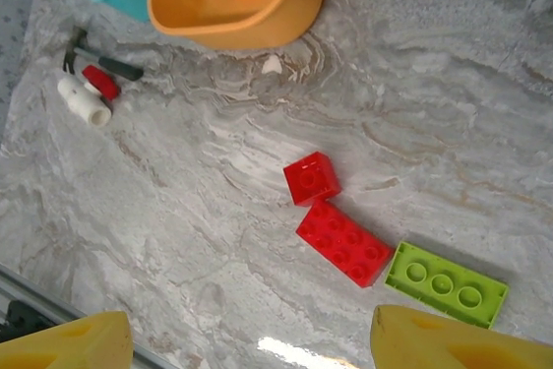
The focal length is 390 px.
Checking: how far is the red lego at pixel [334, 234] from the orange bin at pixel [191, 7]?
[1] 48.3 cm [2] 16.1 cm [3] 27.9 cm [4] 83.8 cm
[3] 27.9 cm
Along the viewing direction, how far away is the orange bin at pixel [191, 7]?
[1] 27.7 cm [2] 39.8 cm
[2] 39.8 cm
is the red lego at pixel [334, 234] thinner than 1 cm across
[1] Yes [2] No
[2] No
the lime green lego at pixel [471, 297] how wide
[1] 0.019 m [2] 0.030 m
[2] 0.030 m
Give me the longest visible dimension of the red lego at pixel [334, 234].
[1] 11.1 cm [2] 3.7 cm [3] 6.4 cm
[3] 6.4 cm
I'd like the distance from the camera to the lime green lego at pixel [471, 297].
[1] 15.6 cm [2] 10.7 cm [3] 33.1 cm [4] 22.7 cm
[4] 22.7 cm
